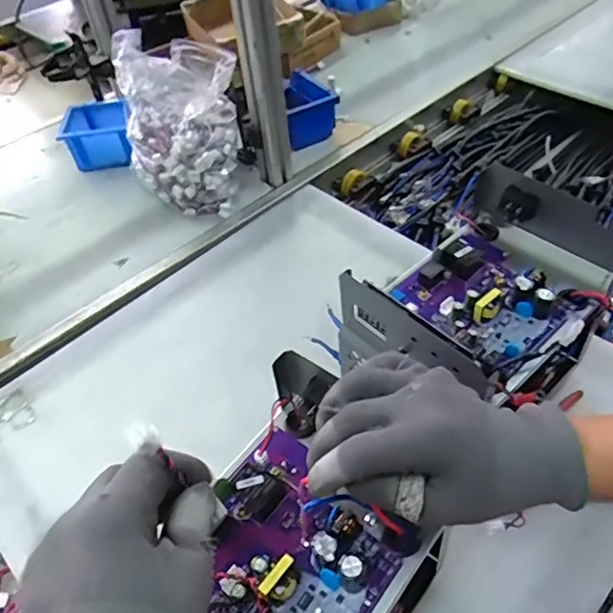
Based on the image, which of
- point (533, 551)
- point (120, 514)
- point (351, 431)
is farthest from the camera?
point (533, 551)

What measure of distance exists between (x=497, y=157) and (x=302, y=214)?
0.36 meters

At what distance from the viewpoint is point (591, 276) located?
20.01 inches

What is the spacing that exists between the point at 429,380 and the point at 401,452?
1.83 inches

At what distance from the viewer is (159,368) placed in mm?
675

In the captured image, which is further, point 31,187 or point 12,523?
point 31,187

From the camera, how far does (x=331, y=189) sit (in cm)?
88.7

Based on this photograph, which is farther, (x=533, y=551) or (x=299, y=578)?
(x=533, y=551)

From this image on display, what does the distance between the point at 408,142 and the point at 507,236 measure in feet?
1.48

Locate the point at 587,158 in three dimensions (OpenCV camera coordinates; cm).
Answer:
(48.6, -25.6, 95.6)

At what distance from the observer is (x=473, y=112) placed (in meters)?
1.01

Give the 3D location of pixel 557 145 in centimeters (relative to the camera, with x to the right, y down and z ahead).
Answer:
(42.5, -27.2, 93.6)

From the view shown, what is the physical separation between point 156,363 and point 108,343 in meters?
0.08

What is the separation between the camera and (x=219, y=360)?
0.68 m

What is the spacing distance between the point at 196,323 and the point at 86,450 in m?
0.21

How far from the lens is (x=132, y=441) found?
0.60 meters

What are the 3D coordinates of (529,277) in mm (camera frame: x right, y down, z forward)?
(191, -25, 474)

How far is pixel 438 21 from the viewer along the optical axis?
1.28 meters

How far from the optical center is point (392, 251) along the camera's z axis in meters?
0.74

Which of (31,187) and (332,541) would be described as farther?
(31,187)

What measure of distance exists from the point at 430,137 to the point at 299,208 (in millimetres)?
304

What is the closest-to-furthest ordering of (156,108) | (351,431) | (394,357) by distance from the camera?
1. (351,431)
2. (394,357)
3. (156,108)

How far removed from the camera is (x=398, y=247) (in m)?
0.74
